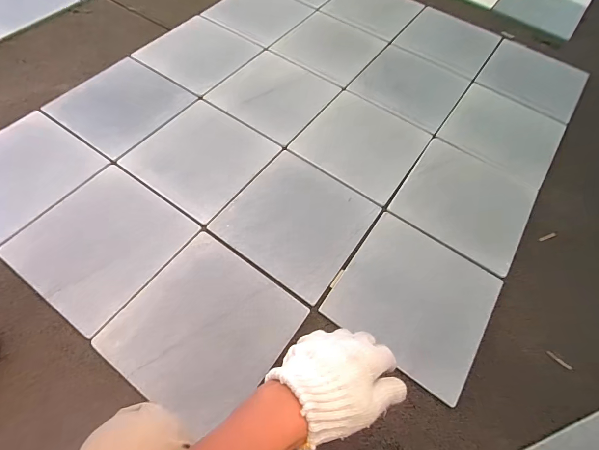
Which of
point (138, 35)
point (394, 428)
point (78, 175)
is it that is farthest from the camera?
point (138, 35)

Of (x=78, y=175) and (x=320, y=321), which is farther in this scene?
(x=78, y=175)

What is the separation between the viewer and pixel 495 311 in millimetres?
682

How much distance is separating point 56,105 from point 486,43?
1433mm

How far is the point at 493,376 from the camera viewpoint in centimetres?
60.7

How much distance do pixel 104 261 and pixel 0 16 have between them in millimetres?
1091

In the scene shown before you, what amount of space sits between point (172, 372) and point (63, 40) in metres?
1.11

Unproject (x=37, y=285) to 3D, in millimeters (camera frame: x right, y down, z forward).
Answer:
(-532, 122, 648)

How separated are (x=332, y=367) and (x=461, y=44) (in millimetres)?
1371

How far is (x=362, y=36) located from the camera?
1.10 metres

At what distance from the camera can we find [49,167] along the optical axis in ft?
2.55

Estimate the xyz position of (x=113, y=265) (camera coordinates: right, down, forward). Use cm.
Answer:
(-39.1, 8.5, 67.1)

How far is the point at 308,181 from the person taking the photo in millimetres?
823

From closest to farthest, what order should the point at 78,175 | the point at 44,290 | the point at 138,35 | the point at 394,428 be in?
the point at 394,428 < the point at 44,290 < the point at 78,175 < the point at 138,35

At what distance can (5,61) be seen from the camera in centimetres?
97.4

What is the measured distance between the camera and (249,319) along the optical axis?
2.122 feet

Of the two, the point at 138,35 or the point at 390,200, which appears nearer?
the point at 390,200

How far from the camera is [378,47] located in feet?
3.62

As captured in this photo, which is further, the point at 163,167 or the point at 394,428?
the point at 163,167

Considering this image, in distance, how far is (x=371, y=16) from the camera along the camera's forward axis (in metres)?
1.16

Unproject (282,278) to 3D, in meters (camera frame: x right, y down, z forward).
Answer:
(-0.038, 0.116, 0.697)

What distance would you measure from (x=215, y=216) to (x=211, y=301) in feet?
0.67

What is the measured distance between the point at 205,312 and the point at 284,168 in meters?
0.40
